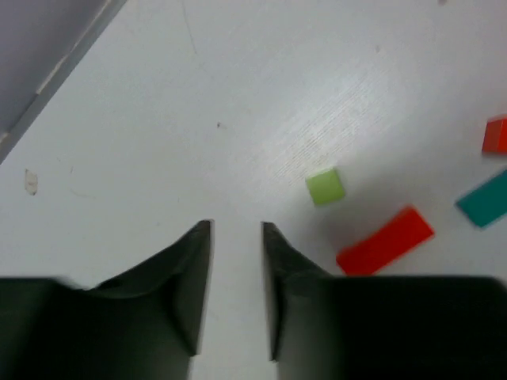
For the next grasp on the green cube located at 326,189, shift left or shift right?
Right for the green cube located at 326,189.
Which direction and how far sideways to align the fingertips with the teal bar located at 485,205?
About 185 millimetres to the right, I think.
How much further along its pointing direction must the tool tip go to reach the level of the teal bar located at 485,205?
The teal bar located at 485,205: 60 millimetres.
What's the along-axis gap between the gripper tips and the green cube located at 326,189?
Around 83 millimetres to go.
